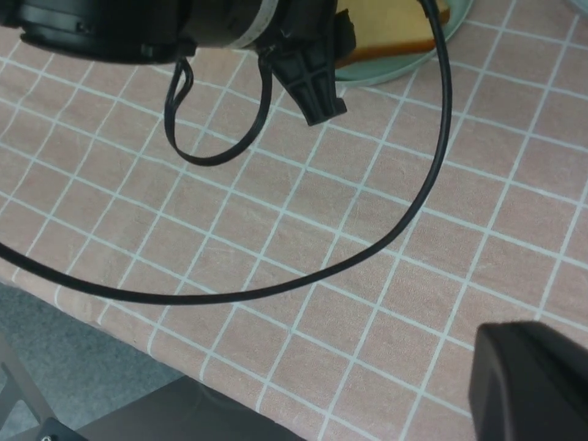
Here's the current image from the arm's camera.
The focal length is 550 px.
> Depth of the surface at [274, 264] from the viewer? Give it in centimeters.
In this image, the depth of the surface at [274, 264] is roughly 41.7 centimeters.
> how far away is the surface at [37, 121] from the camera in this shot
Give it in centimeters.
The surface at [37, 121] appears at a camera distance of 52.3 centimeters.
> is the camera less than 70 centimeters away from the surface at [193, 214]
yes
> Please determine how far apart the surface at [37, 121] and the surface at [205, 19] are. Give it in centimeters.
The surface at [37, 121] and the surface at [205, 19] sit about 36.1 centimeters from each other.
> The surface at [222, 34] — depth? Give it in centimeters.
Along the camera's viewing axis, the surface at [222, 34] is 24.1 centimeters out.
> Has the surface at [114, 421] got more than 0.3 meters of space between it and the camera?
yes
